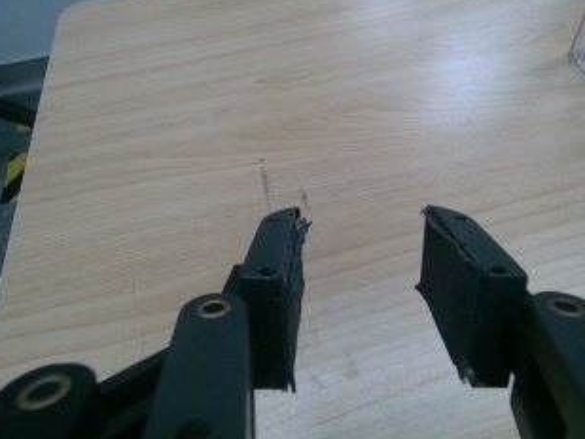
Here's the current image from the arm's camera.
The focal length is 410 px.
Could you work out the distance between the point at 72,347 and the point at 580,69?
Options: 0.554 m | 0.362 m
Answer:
0.362 m
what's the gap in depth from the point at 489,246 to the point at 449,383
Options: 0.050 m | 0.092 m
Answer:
0.092 m
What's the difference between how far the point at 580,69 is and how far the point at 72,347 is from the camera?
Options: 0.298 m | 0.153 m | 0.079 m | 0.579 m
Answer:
0.079 m
